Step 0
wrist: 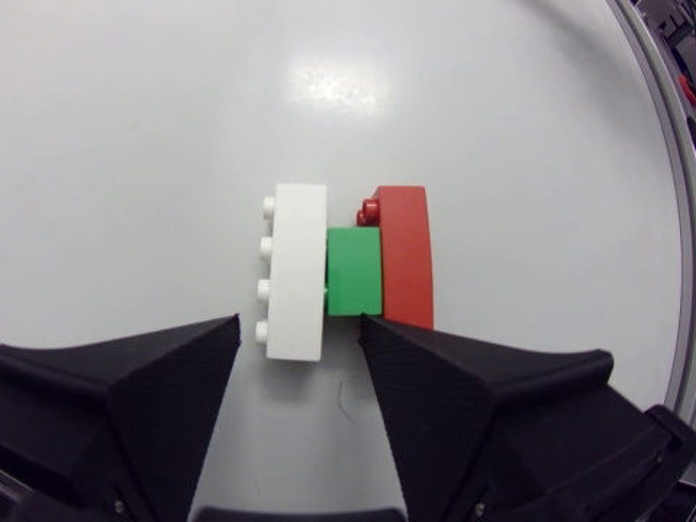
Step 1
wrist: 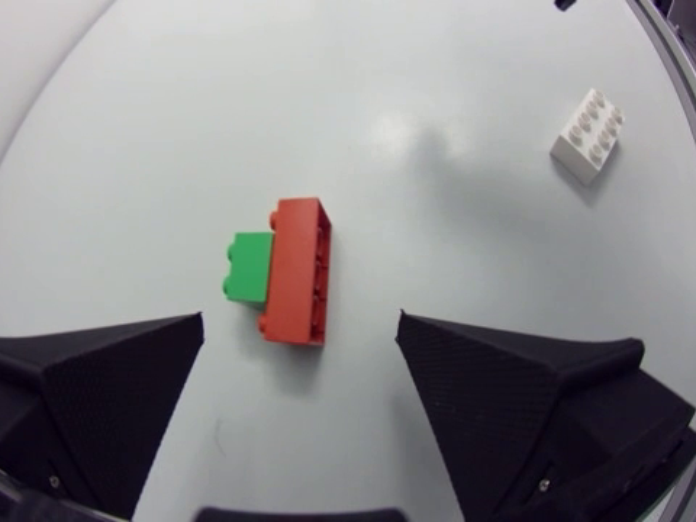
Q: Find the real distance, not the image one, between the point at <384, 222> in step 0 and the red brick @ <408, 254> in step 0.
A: 0.014 metres
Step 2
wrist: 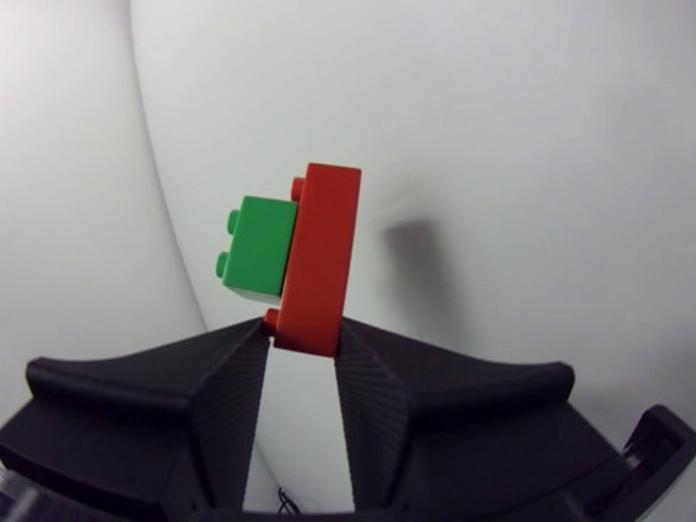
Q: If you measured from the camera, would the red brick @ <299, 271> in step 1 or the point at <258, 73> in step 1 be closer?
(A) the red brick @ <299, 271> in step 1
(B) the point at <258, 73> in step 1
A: (A)
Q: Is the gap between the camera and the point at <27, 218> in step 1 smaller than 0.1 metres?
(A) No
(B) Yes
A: (A)
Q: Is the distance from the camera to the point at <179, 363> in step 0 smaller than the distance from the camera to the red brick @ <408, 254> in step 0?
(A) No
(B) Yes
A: (B)
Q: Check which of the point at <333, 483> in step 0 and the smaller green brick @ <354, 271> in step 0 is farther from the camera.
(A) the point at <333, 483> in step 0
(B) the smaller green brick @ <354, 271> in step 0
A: (A)
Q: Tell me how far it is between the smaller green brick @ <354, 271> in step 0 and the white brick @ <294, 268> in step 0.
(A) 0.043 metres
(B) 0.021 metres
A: (B)
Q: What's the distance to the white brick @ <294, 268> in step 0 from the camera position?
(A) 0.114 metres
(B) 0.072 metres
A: (A)
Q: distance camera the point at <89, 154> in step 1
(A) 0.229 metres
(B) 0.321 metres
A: (A)
